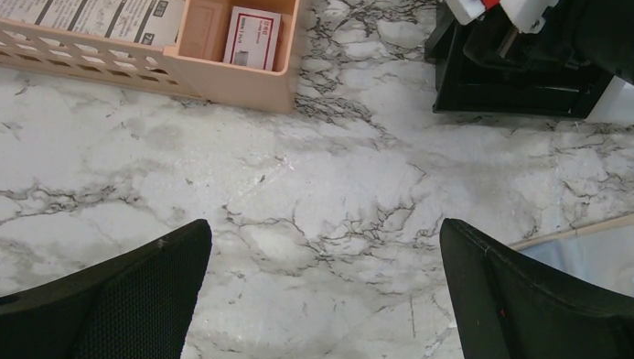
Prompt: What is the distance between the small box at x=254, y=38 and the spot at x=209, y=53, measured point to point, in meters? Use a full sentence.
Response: The actual distance between the small box at x=254, y=38 and the spot at x=209, y=53 is close to 0.041 m.

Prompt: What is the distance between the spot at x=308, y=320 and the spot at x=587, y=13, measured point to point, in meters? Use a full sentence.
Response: The actual distance between the spot at x=308, y=320 and the spot at x=587, y=13 is close to 0.264 m.

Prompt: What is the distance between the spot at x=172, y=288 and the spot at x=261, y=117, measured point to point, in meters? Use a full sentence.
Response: The actual distance between the spot at x=172, y=288 and the spot at x=261, y=117 is close to 0.213 m.

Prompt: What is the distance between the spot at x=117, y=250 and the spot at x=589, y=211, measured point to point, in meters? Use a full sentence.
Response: The actual distance between the spot at x=117, y=250 and the spot at x=589, y=211 is close to 0.374 m.

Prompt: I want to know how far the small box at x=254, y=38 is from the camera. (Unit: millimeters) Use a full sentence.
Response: The small box at x=254, y=38 has a depth from the camera of 303 mm.

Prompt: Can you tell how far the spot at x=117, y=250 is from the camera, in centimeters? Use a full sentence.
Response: The estimated depth of the spot at x=117, y=250 from the camera is 30.4 cm.

